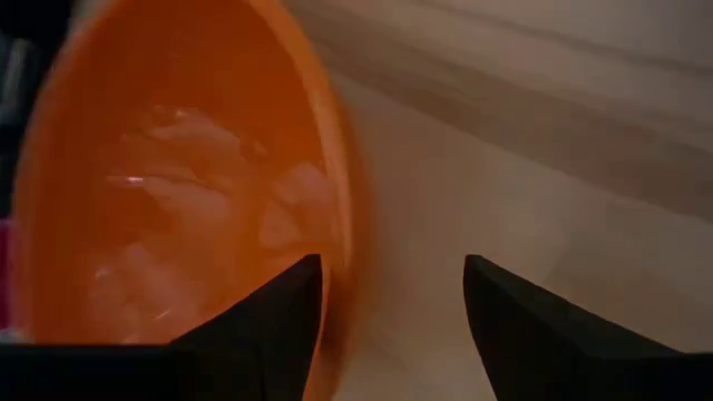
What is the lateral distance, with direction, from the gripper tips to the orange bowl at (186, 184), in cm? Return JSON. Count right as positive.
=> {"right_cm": -11}
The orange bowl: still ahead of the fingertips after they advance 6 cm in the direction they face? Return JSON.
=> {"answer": true}
